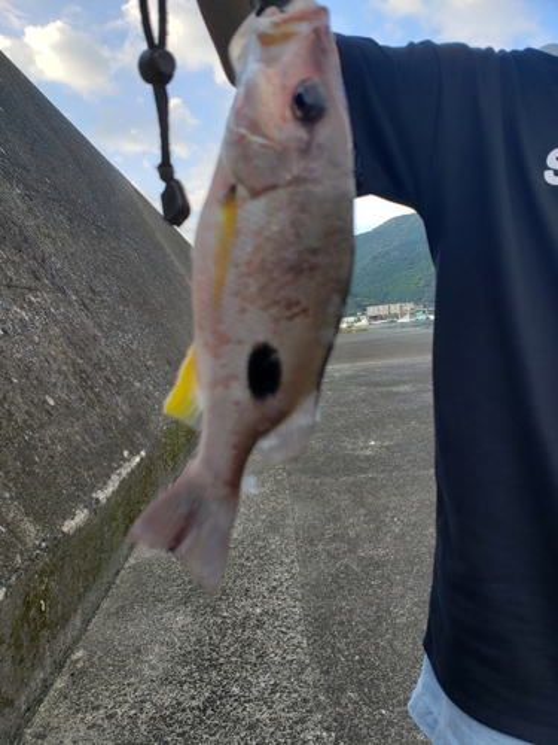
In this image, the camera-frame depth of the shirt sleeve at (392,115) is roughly 78 cm.
